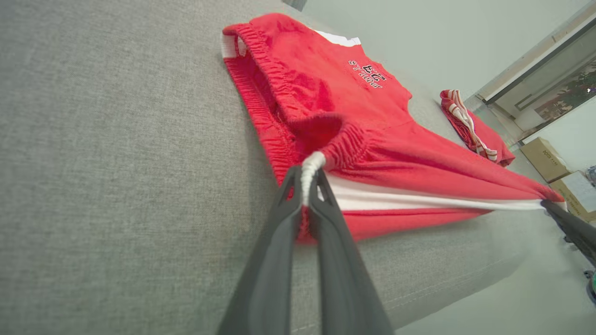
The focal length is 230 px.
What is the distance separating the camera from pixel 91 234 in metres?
0.097

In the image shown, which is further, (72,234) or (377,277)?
(377,277)

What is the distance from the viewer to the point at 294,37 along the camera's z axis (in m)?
0.231

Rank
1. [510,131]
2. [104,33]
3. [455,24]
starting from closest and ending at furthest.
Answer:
[104,33] < [455,24] < [510,131]

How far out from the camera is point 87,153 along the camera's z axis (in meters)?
0.108

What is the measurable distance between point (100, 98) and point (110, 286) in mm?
98

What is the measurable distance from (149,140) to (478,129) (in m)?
0.527

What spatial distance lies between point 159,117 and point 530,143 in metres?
3.902

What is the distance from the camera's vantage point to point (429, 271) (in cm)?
20.2

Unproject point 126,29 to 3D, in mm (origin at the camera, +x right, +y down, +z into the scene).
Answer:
(-121, -94, 154)

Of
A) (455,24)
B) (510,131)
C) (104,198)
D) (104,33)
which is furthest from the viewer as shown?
(510,131)

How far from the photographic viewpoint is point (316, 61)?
23.1cm

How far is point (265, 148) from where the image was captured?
0.519ft

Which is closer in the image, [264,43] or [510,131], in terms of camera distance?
[264,43]

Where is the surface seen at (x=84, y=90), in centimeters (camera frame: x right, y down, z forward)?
(-11.7, -4.0, 12.0)

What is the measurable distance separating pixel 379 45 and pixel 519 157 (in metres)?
2.882

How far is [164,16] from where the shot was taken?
0.180 meters

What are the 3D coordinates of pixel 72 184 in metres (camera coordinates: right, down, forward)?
(-0.103, 0.010, 0.100)

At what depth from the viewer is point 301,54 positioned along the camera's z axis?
0.225 metres

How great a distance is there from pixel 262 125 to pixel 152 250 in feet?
0.336

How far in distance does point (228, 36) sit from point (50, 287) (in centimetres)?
19.6

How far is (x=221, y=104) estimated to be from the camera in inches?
6.50
